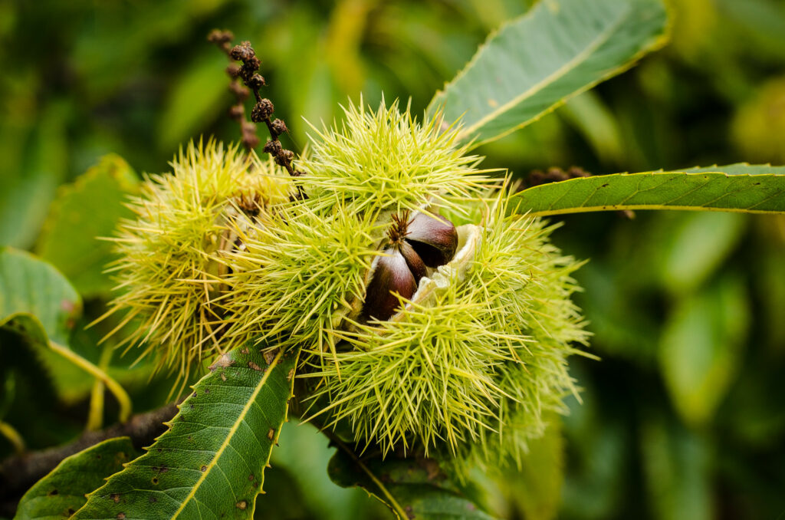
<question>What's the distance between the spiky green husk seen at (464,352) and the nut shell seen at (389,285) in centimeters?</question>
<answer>Approximately 2.2cm.</answer>
